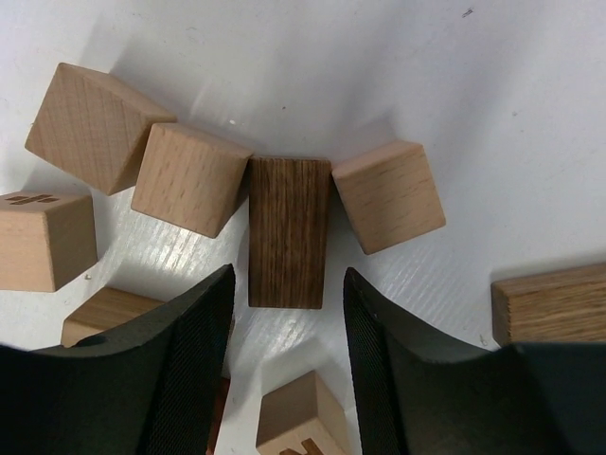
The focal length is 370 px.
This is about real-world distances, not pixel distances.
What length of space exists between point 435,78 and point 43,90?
149mm

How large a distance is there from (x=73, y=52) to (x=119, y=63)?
17 millimetres

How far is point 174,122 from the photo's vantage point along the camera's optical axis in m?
0.133

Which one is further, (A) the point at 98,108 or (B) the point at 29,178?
(B) the point at 29,178

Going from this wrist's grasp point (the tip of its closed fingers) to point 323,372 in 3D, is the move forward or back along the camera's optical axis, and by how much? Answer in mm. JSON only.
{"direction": "forward", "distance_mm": 25}

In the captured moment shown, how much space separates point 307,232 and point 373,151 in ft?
0.130

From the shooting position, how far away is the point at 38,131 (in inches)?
4.52

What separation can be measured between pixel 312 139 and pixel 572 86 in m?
0.101

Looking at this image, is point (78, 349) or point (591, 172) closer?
point (78, 349)

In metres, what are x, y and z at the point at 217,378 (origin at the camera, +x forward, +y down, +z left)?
(0.121, 0.049, 0.028)

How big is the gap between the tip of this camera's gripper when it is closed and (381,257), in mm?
41

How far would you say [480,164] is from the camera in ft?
0.486

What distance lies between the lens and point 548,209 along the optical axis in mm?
153

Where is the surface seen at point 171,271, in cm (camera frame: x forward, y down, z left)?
(16.0, 1.8, 5.6)

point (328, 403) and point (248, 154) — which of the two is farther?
point (328, 403)

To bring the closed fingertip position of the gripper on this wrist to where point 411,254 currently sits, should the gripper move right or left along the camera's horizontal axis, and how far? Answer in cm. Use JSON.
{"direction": "right", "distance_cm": 5.3}

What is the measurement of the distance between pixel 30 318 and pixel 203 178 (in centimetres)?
11.6

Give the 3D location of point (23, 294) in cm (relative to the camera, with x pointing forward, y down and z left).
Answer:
(16.2, 2.8, 12.3)

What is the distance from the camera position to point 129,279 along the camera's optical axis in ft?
0.527

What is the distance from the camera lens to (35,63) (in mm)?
137

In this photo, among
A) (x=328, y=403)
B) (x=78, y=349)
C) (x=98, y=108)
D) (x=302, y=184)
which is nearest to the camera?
(x=78, y=349)

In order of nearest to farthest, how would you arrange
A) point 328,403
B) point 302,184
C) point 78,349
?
point 78,349, point 302,184, point 328,403

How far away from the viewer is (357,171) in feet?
0.389

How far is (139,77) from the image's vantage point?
0.138 m

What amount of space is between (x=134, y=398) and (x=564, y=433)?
6.1 centimetres

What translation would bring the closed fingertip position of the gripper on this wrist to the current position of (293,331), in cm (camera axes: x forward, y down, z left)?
(1.9, 2.8, -0.2)

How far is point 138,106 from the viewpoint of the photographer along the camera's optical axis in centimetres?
11.6
